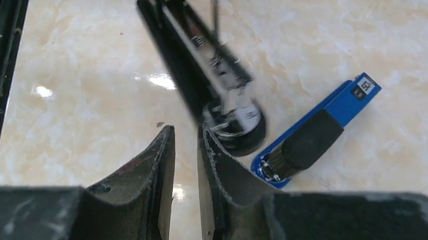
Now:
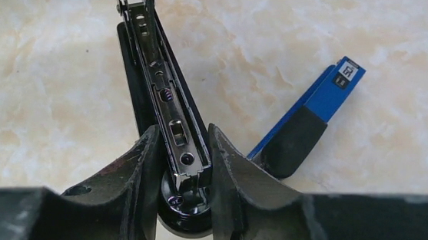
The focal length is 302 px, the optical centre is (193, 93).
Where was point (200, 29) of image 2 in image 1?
[230, 30]
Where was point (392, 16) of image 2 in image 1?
[408, 45]
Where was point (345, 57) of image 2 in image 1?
[363, 73]
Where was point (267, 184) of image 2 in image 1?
on the gripper
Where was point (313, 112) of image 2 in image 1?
[332, 115]
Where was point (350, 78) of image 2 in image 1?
[367, 92]
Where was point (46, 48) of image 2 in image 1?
[83, 25]
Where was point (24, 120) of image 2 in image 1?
[53, 88]
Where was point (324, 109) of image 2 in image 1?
[342, 115]
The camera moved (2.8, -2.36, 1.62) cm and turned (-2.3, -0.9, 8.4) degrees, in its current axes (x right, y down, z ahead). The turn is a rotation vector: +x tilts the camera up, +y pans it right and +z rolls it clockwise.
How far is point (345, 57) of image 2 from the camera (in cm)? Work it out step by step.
In image 1: (363, 73)
Lens distortion: small
Corrected for the turn = (363, 73) rotated by (2.3, 0.9, -8.4) degrees = (364, 35)
Disparity in y = 35 - 57 = -22 px
Pixels from centre = 35 - 93 = -58 px
Depth = (focal length * move down - pixels from centre * move ahead) / disparity = (302 * (-2.36) - (-58) * 1.62) / (-22) = (-712.72 - (-93.96)) / (-22) = -618.76 / (-22) = 28.1 cm
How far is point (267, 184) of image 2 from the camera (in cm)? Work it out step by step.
In image 1: it moves with the camera, so can't triangulate
Depth ≈ 8.1 cm
